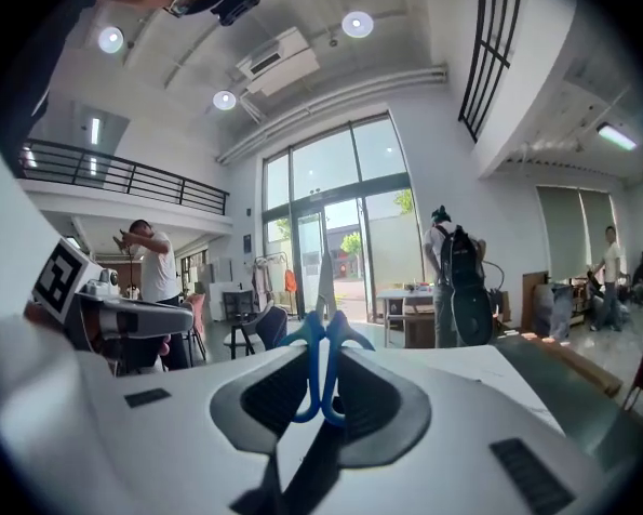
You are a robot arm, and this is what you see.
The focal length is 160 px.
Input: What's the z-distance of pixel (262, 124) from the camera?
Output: Pixel (262, 124) sits about 373cm away.
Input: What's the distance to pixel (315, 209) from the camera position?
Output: 353cm.
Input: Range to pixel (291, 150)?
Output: It's about 395cm away.
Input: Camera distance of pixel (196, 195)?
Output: Roughly 358cm.
